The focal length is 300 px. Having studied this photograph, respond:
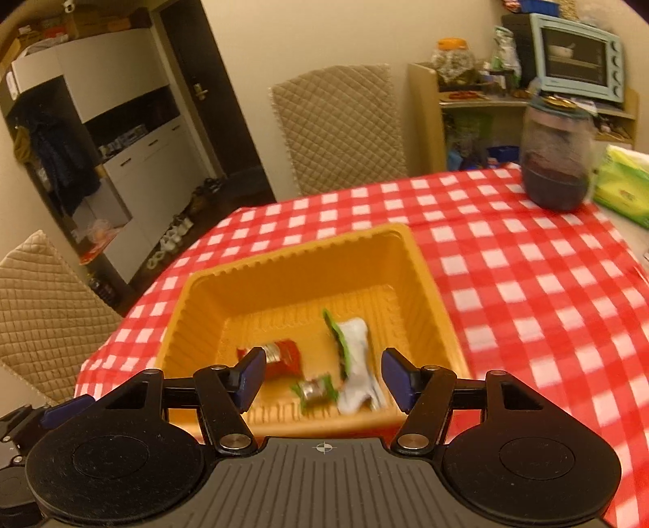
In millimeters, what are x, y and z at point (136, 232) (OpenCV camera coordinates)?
(-1426, -368, 1965)

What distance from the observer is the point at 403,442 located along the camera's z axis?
57mm

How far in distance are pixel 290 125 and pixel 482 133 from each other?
820 millimetres

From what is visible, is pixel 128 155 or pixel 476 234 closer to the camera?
pixel 476 234

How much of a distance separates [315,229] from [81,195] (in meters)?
2.12

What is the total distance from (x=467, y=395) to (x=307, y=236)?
40.8 centimetres

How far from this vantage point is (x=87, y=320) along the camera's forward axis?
755mm

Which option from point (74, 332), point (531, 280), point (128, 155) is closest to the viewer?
point (531, 280)

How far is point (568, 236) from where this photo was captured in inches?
12.57

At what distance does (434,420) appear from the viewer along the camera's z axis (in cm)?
6.4

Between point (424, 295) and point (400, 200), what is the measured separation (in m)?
0.28

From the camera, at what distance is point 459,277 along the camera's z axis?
12.97 inches

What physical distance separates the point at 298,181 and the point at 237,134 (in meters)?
2.17

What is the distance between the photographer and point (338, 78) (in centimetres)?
87.6

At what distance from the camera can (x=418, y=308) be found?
264mm

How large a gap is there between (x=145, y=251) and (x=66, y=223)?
706mm

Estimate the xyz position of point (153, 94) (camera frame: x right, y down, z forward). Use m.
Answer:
(-1.606, -1.751, 2.116)

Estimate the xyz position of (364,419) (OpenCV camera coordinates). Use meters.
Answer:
(0.026, 0.090, 0.181)

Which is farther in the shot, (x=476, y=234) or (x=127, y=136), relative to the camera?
(x=127, y=136)

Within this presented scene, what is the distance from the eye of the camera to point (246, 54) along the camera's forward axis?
98.7 centimetres

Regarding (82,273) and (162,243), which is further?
(162,243)

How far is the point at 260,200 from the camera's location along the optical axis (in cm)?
247.8

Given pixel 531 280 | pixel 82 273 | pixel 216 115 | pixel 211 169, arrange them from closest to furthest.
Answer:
pixel 531 280, pixel 82 273, pixel 216 115, pixel 211 169
